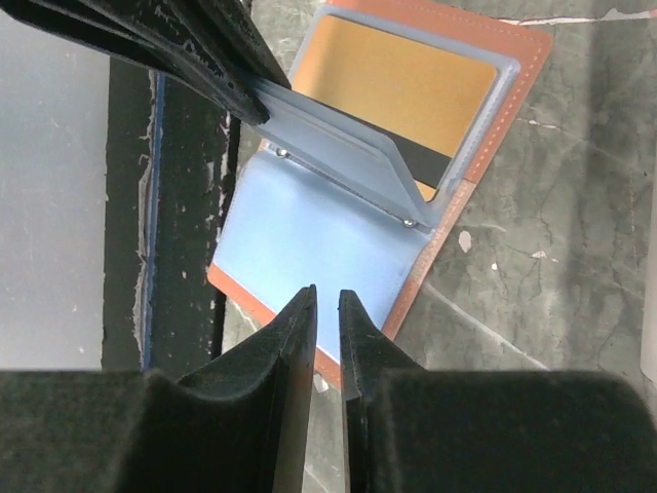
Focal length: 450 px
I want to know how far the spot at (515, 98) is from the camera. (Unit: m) 0.163 m
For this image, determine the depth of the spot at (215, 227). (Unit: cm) 26.4 cm
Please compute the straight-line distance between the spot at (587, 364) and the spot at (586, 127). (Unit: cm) 8.5 cm
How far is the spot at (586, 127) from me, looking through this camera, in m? 0.153 m
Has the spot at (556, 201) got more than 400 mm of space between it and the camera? no
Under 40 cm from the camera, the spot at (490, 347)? yes
